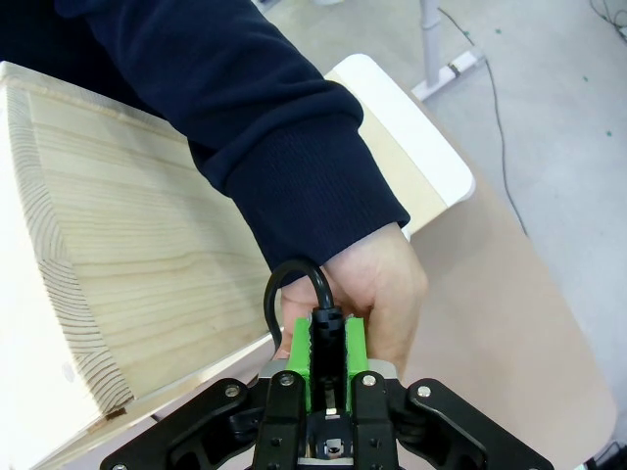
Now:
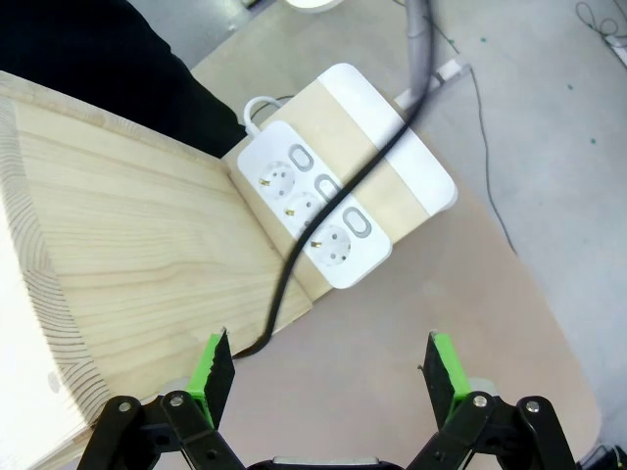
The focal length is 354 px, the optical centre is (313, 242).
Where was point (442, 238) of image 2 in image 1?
[459, 229]
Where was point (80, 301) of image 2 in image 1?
[97, 290]
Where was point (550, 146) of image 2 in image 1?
[565, 138]
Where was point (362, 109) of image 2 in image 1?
[379, 99]
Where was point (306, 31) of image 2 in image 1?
[320, 23]
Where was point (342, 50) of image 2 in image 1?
[356, 41]
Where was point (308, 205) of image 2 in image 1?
hidden
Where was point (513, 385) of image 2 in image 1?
[529, 378]
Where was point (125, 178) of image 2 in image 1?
[142, 168]
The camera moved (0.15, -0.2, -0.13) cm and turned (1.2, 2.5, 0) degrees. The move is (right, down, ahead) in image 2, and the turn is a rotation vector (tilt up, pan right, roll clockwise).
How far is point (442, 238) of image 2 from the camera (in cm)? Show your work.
Match in image 1: (459, 229)
Lens distortion: too large to triangulate
Estimated depth: about 38.6 cm
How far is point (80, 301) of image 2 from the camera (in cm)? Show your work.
Match in image 1: (97, 290)
Lens distortion: too large to triangulate
Estimated depth: about 12.5 cm
